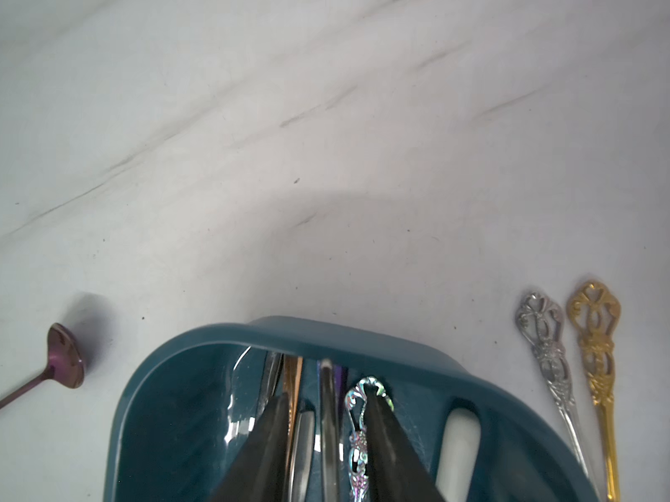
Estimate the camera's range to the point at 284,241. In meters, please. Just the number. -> 0.159
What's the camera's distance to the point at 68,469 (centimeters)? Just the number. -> 18.3
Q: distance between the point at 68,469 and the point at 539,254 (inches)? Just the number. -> 12.4
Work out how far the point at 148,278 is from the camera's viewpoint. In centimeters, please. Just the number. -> 17.2
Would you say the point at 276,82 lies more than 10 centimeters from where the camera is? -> Yes.
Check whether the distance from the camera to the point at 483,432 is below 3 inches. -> No.
